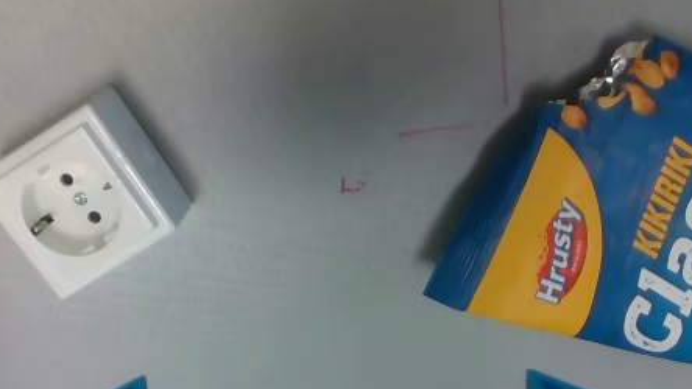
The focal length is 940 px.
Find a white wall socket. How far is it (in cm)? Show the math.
Position in the image: (86, 195)
Endpoints: (17, 243), (153, 149)
Apparent size = sqrt((153 - 17)^2 + (243 - 149)^2) = 165 px
Physical size: about 6.9 cm
Distance = focal length * physical size / apparent size = 940 * 6.9 / 165 = 39.3 cm
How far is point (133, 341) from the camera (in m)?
0.462
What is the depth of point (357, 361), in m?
0.468
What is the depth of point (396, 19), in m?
0.401
